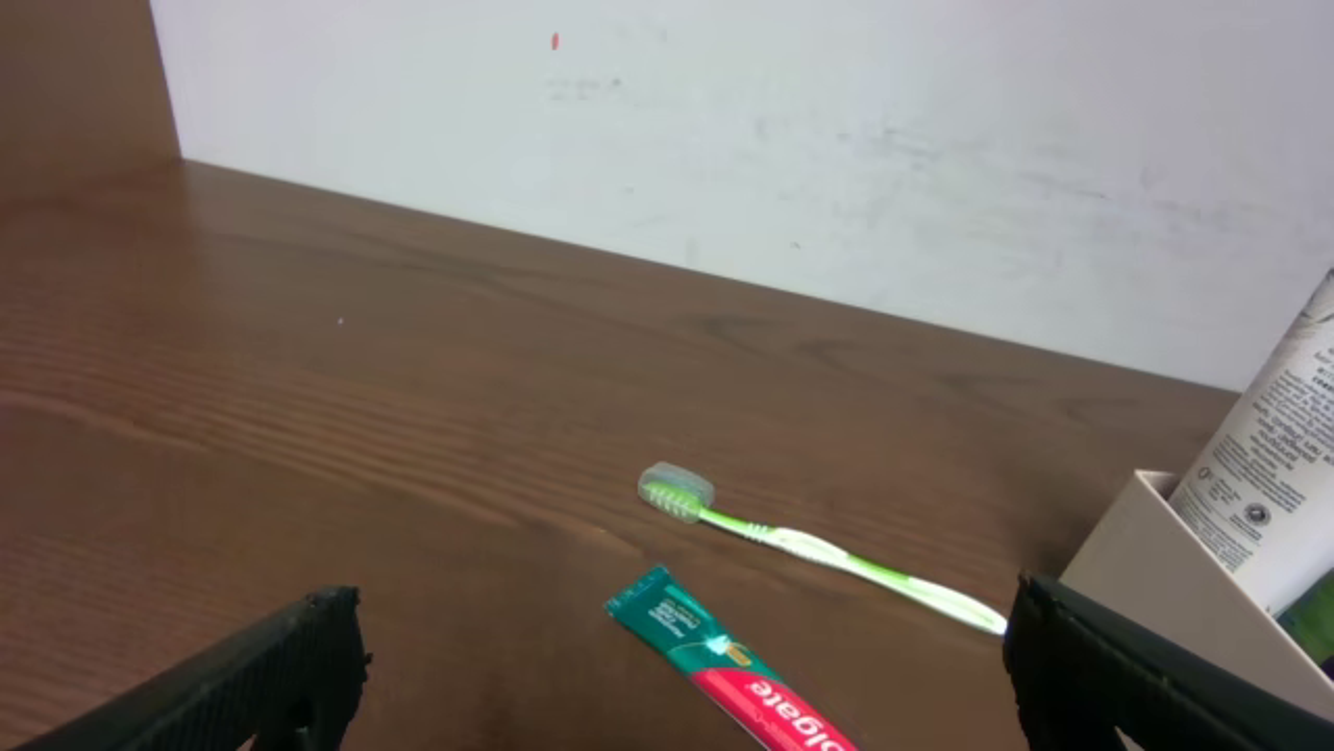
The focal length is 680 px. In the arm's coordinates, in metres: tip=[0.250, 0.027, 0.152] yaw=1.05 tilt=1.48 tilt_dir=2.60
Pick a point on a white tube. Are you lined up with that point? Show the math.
White tube: at (1253, 497)
Spot straight below the gripper: below the picture
Error right in the picture ≈ 0.225 m
Error up in the picture ≈ 0.122 m
Picture right, in the arm's axes = (cos(yaw), sin(yaw)) = (cos(1.05), sin(1.05)) = (0.498, 0.867)
Picture up, in the arm's axes = (-sin(yaw), cos(yaw)) = (-0.867, 0.498)
Move = error right · picture right + error up · picture up = 0.225 · (0.498, 0.867) + 0.122 · (-0.867, 0.498) = (0.006, 0.256) m
New position = tip + move = (0.250, 0.027) + (0.006, 0.256) = (0.256, 0.283) m
Length of the move = √(0.006² + 0.256²) = 0.256 m
Lined up (within 0.02 m)? 0.256 ≥ 0.02, so no
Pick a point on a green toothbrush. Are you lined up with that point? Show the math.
Green toothbrush: at (674, 489)
Spot straight below the gripper: below the picture
Error right in the picture ≈ 0.033 m
Error up in the picture ≈ 0.208 m
Picture right, in the arm's axes = (cos(yaw), sin(yaw)) = (cos(1.05), sin(1.05)) = (0.498, 0.867)
Picture up, in the arm's axes = (-sin(yaw), cos(yaw)) = (-0.867, 0.498)
Move = error right · picture right + error up · picture up = 0.033 · (0.498, 0.867) + 0.208 · (-0.867, 0.498) = (-0.164, 0.132) m
New position = tip + move = (0.250, 0.027) + (-0.164, 0.132) = (0.086, 0.159) m
Length of the move = √((-0.164)² + 0.132²) = 0.211 m
Lined up (within 0.02 m)? 0.211 ≥ 0.02, so no
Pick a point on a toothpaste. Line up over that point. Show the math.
Toothpaste: at (655, 608)
Spot straight below the gripper: below the picture
Error right in the picture ≈ 0.025 m
Error up in the picture ≈ 0.132 m
Picture right, in the arm's axes = (cos(yaw), sin(yaw)) = (cos(1.05), sin(1.05)) = (0.498, 0.867)
Picture up, in the arm's axes = (-sin(yaw), cos(yaw)) = (-0.867, 0.498)
Move = error right · picture right + error up · picture up = 0.025 · (0.498, 0.867) + 0.132 · (-0.867, 0.498) = (-0.102, 0.087) m
New position = tip + move = (0.250, 0.027) + (-0.102, 0.087) = (0.148, 0.114) m
Length of the move = √((-0.102)² + 0.087²) = 0.134 m
Already lined up (within 0.02 m)? 0.134 ≥ 0.02, so no
